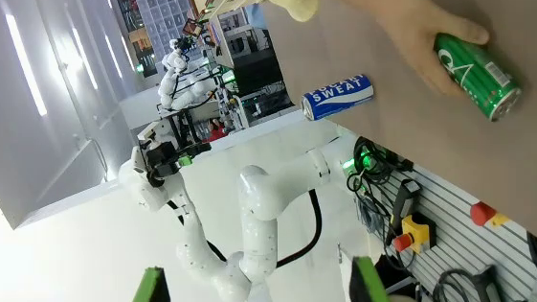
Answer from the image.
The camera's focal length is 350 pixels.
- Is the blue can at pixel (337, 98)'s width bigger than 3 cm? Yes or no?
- yes
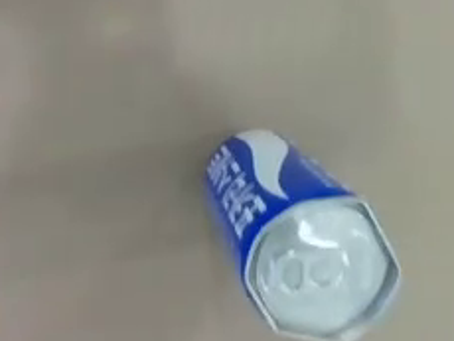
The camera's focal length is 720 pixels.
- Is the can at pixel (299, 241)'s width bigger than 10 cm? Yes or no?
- no
